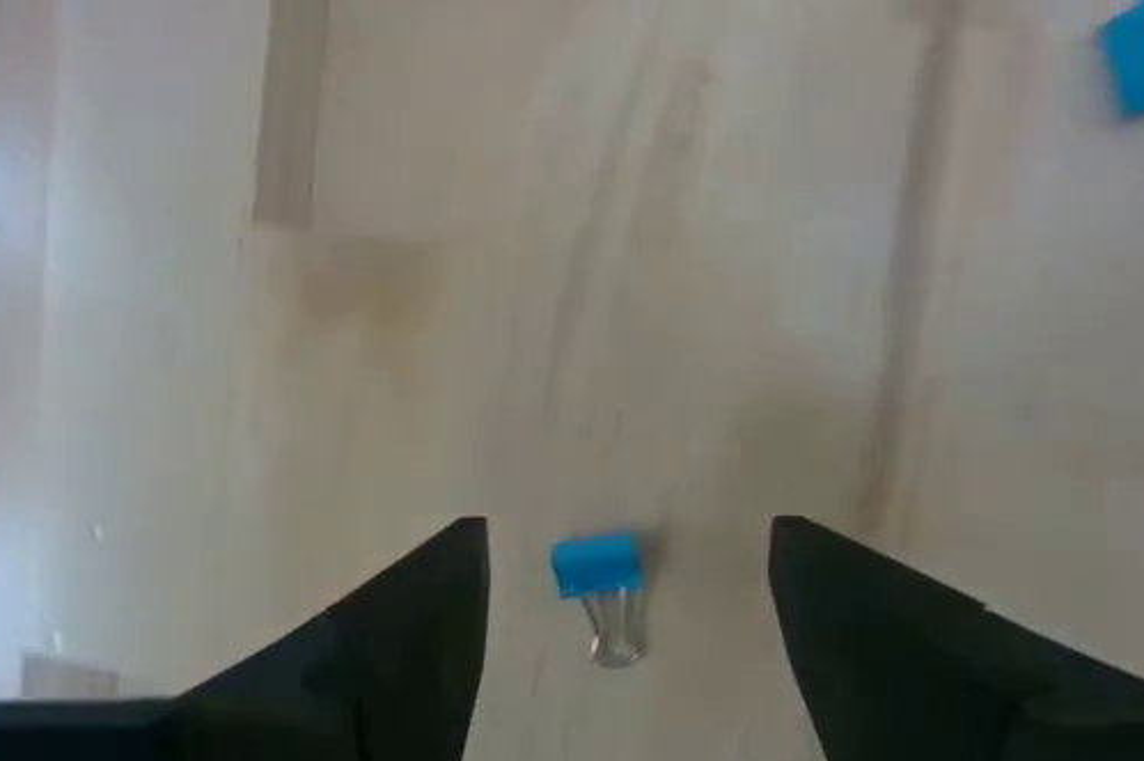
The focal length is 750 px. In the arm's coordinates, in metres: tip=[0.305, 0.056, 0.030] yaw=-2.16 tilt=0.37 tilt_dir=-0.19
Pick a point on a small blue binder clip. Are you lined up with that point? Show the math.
Small blue binder clip: pixel (601, 567)
Spot straight below the gripper: (640, 523)
Offset right in the image ≈ -0.006 m
Offset up in the image ≈ -0.007 m
Image right, in the arm's axes = (cos(yaw), sin(yaw)) = (cos(-2.16), sin(-2.16)) = (-0.556, -0.831)
Image up, in the arm's axes = (-sin(yaw), cos(yaw)) = (0.831, -0.556)
Move = offset right * image right + offset up * image up = -0.006 * (-0.556, -0.831) + (-0.007) * (0.831, -0.556) = (-0.002, 0.009) m
New position = tip + move = (0.305, 0.056) + (-0.002, 0.009) = (0.303, 0.065) m
Length of the move = sqrt((-0.002)^2 + 0.009^2) = 0.009 m
Lined up (within 0.02 m)? 0.009 < 0.02, so yes
